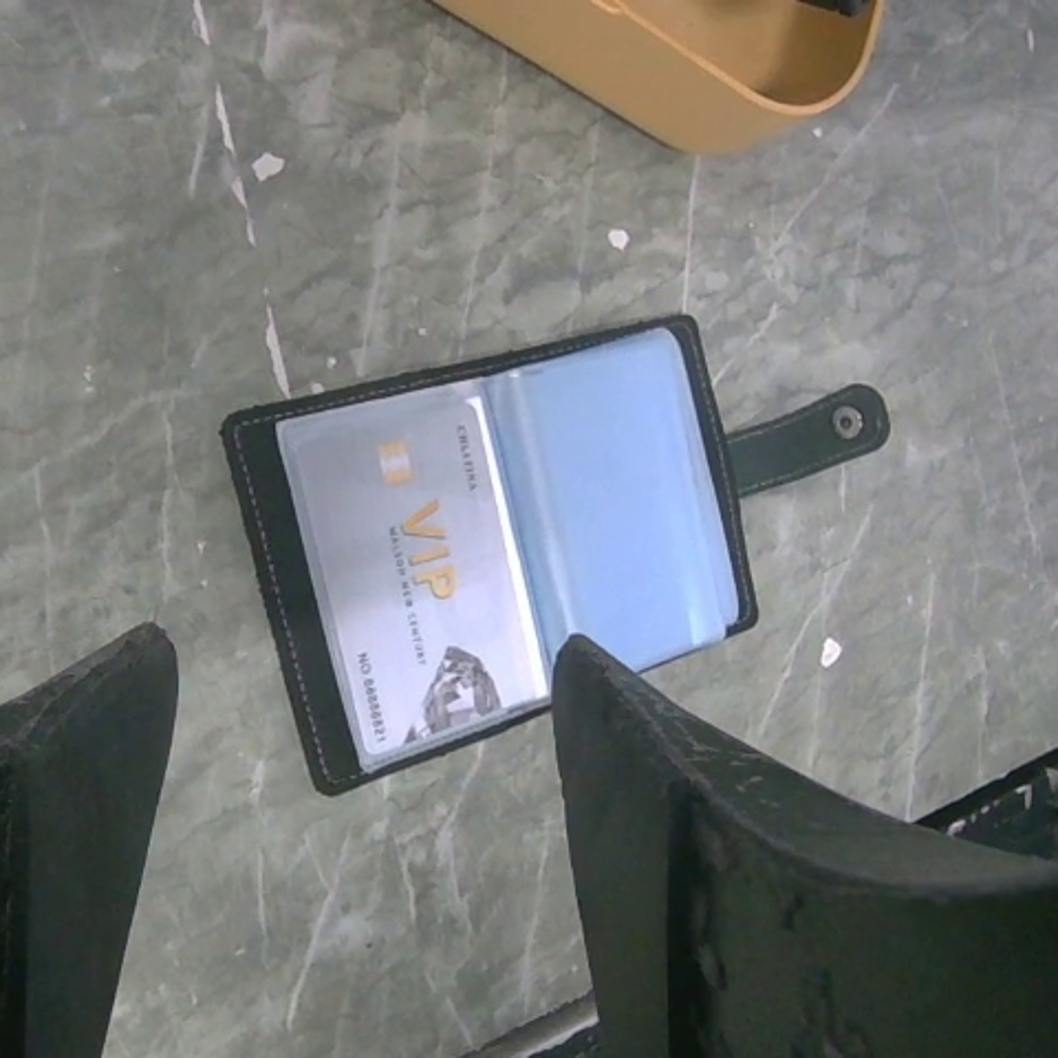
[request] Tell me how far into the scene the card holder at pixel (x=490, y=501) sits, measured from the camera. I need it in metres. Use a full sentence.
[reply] In camera coordinates, the card holder at pixel (x=490, y=501) has a depth of 0.267 m.
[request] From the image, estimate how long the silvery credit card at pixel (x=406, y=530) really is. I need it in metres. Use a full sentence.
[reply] Measured along its longest side, the silvery credit card at pixel (x=406, y=530) is about 0.092 m.
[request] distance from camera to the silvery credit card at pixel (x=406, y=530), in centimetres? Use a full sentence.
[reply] The silvery credit card at pixel (x=406, y=530) appears at a camera distance of 25.8 cm.
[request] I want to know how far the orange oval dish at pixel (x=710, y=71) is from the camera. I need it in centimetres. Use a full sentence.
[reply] The orange oval dish at pixel (x=710, y=71) is at a depth of 25.8 cm.
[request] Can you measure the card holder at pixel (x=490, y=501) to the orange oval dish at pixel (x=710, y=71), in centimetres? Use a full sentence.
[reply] The distance of the card holder at pixel (x=490, y=501) from the orange oval dish at pixel (x=710, y=71) is about 13.2 cm.
